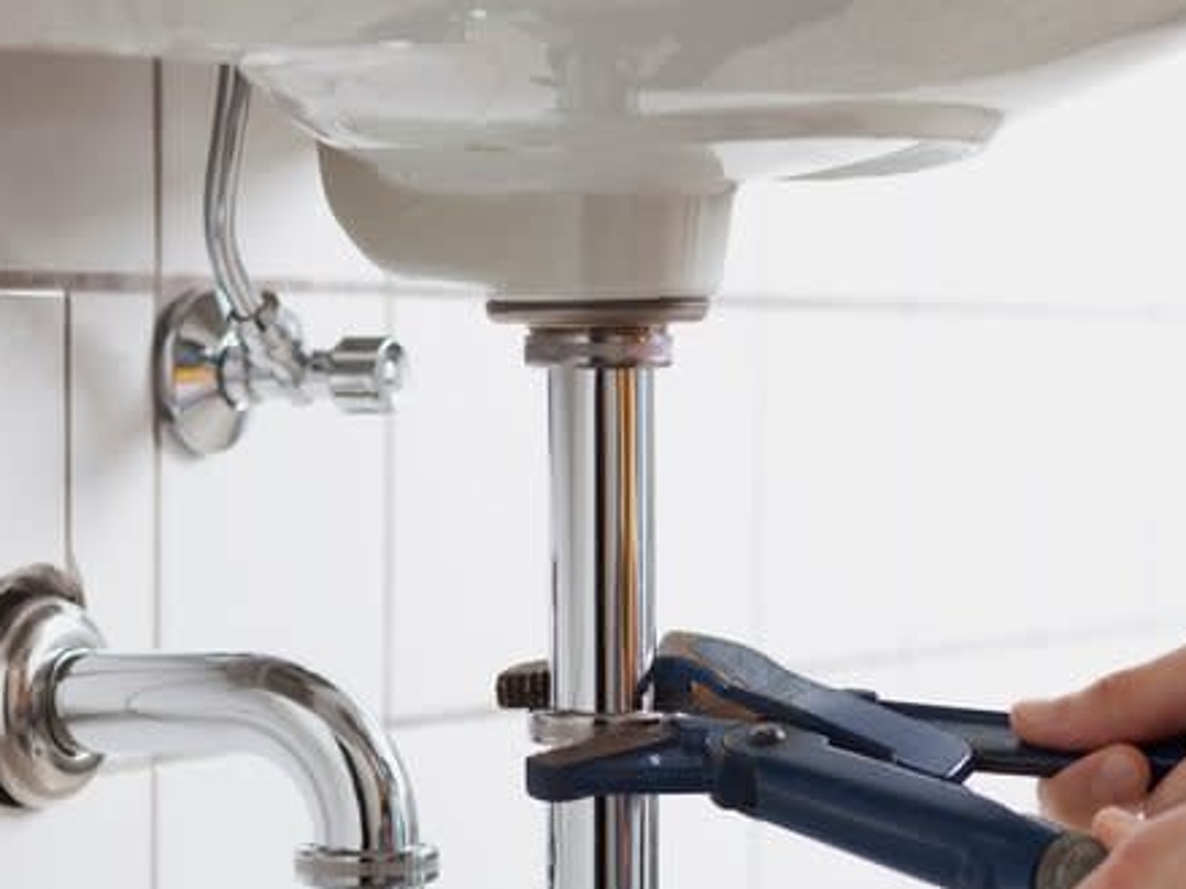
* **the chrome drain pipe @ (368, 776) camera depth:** 1.3 metres.
